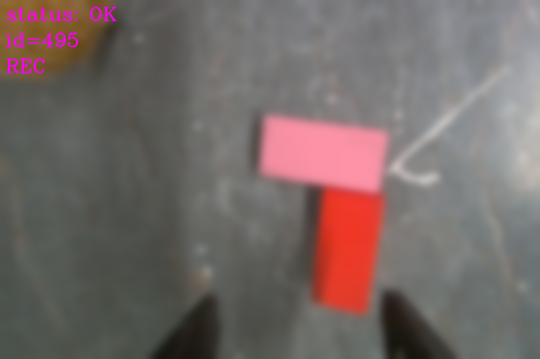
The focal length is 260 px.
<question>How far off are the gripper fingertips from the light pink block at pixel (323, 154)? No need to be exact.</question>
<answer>65 mm</answer>
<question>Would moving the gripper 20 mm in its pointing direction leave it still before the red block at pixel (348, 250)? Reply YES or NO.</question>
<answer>YES</answer>
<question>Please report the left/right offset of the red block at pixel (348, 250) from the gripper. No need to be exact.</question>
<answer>Right 24 mm</answer>
